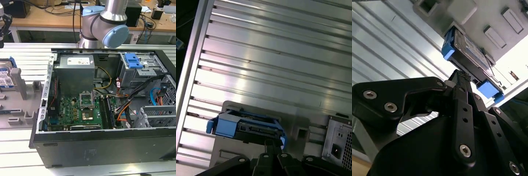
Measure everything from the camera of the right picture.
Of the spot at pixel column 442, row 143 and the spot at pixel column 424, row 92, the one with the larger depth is the spot at pixel column 424, row 92.
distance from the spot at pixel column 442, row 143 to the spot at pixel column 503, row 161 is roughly 29 mm
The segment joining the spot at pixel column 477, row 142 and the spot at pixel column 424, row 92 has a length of 46 mm.
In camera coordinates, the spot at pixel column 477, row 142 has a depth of 80 mm.
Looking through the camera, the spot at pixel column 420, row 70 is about 386 mm away.
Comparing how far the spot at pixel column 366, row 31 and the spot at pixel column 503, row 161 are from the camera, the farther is the spot at pixel column 366, row 31.
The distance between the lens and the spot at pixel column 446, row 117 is 89 mm.
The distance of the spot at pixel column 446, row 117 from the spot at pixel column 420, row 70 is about 308 mm.
